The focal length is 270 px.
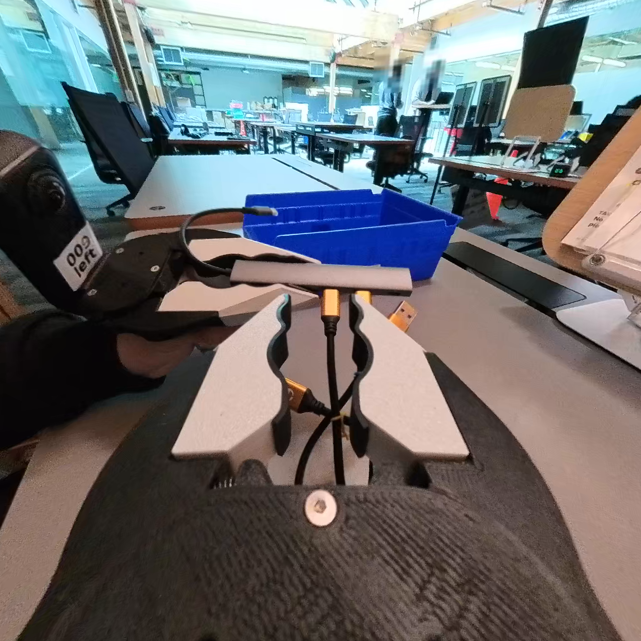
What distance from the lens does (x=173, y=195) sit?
0.760m

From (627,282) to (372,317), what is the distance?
31.7 cm

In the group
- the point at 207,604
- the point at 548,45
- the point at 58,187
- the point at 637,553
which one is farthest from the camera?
the point at 548,45

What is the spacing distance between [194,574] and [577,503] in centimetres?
26.7

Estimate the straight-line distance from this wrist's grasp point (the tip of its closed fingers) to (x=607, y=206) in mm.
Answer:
351

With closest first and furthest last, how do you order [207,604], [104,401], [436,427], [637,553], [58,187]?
[207,604] → [436,427] → [58,187] → [637,553] → [104,401]

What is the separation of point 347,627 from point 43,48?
22.741ft

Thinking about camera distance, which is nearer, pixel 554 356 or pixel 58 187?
pixel 58 187

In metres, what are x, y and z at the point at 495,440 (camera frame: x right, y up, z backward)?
(0.043, -0.029, -0.065)

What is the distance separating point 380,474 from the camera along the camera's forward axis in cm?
5.8

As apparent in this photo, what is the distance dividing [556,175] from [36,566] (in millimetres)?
2071

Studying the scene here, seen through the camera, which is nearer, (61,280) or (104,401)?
(61,280)

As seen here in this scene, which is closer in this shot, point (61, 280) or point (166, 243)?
point (61, 280)

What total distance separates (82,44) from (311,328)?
7.405 metres

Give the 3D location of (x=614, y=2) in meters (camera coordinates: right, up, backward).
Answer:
(4.684, 5.067, -4.281)

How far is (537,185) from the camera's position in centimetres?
149.5

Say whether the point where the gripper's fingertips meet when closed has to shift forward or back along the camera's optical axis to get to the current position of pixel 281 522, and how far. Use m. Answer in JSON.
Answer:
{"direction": "back", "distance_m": 0.105}

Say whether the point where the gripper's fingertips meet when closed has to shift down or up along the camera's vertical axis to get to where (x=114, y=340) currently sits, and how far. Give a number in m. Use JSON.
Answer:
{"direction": "down", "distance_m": 0.030}

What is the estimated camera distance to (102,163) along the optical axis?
2.724m

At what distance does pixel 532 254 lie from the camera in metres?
2.398

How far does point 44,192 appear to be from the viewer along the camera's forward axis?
140mm

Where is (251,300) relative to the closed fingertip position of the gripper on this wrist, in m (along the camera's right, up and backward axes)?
(-0.044, -0.002, -0.018)

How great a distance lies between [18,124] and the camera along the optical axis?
11.742 ft

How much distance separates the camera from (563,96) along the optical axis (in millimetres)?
1316

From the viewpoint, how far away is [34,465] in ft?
0.651

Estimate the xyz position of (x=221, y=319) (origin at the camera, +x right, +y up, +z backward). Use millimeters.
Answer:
(-63, 0, -170)

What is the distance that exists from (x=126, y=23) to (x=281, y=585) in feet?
24.536
